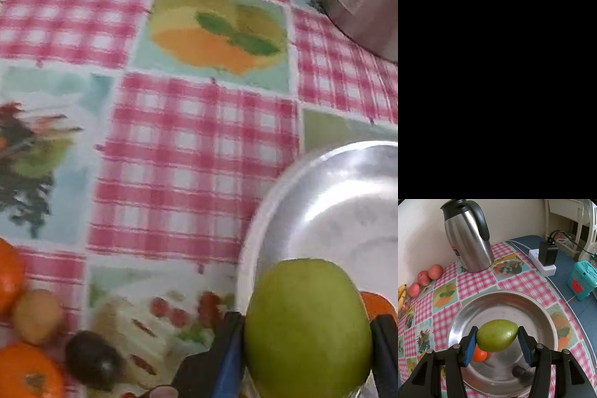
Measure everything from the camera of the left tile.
### Estimate the true distance between the surface at x=227, y=375 and the checked cloth at x=183, y=130. Roughly is fine.
17 cm

### Estimate the true distance between the green mango at x=307, y=339 and the surface at x=264, y=33. Roughly is fine.
26 cm

### Estimate the true distance between the surface at x=371, y=190 and the surface at x=125, y=305. Roughly is fine.
17 cm

### Estimate the true distance between the surface at x=352, y=198 and the surface at x=30, y=131. Roughly is fine.
21 cm

### i need the depth for the green mango at x=307, y=339
Roughly is fine.
9 cm

### Seen from the camera, which is farther off, the surface at x=264, y=33 or the surface at x=371, y=190?
The surface at x=264, y=33

### Tell me the distance from the viewpoint to the checked cloth at x=183, y=130. Roughly is fine.
24 cm

### In this image, is the surface at x=227, y=375 over 6 cm away from the camera?
Yes

